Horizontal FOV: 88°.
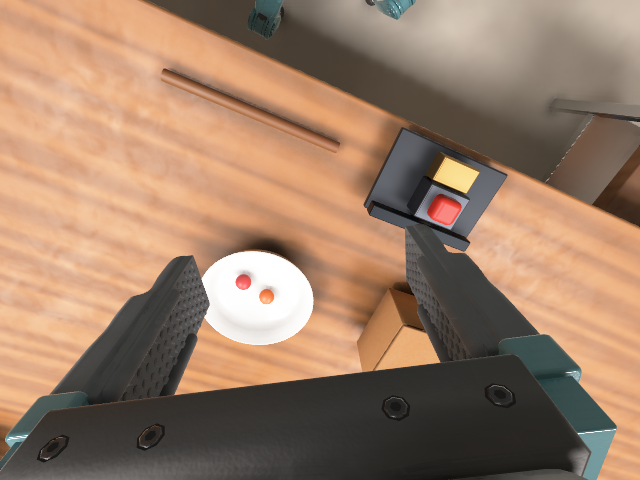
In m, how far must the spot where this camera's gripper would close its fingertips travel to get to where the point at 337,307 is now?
0.45

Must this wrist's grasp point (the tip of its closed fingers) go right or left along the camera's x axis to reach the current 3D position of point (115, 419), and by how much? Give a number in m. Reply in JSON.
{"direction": "left", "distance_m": 0.031}

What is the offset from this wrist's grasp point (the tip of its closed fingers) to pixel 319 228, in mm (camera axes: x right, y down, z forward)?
(7, -31, 369)

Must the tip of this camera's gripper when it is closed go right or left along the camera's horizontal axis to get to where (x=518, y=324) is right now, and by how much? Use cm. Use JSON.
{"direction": "right", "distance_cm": 5.8}

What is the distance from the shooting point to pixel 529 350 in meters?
0.07

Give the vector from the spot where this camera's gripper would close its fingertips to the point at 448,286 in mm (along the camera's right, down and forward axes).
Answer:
(48, 2, -51)

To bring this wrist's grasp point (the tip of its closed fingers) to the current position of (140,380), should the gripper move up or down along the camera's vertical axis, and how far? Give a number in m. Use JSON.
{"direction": "down", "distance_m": 0.030}

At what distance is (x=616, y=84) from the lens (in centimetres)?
117.0

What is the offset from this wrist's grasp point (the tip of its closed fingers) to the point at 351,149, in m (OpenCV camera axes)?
(0.053, -0.142, 0.317)

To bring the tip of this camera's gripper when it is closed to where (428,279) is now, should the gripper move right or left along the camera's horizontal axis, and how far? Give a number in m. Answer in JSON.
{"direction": "right", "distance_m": 0.044}

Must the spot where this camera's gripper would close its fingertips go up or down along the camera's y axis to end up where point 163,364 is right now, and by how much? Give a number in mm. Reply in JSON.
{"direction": "down", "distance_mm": 30}

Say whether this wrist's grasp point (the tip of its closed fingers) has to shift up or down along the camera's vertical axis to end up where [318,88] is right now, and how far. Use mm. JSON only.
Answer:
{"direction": "up", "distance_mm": 212}

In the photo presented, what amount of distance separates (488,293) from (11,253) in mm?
688

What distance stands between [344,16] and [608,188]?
906 millimetres

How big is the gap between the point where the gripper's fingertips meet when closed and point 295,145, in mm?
345

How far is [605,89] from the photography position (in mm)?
1176

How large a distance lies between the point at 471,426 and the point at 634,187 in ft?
3.54

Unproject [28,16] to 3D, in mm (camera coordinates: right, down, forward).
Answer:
(-345, -264, 388)

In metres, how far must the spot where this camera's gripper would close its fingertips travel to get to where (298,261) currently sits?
0.40

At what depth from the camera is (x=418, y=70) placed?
112.8 cm
